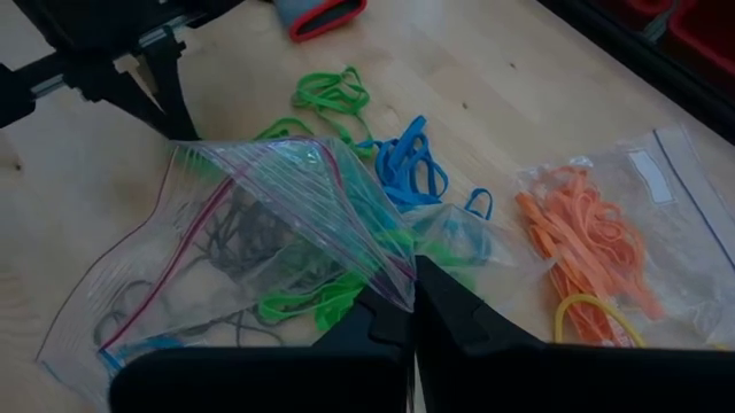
Let me know the depth of the surface at (x=85, y=238). Use a full sentence.
Answer: The camera is separated from the surface at (x=85, y=238) by 10.7 inches.
Distance from the surface at (x=67, y=150) to the surface at (x=559, y=187)? Reply in plain English.
Answer: Straight-line distance, the surface at (x=559, y=187) to the surface at (x=67, y=150): 15.6 inches.
distance from camera to the surface at (x=664, y=244)? Use a full sentence.
Answer: The picture puts the surface at (x=664, y=244) at a depth of 11.1 inches.
What's the depth of the surface at (x=293, y=87) in this frame? Use a full sentence.
Answer: By my estimate, the surface at (x=293, y=87) is 13.0 inches from the camera.
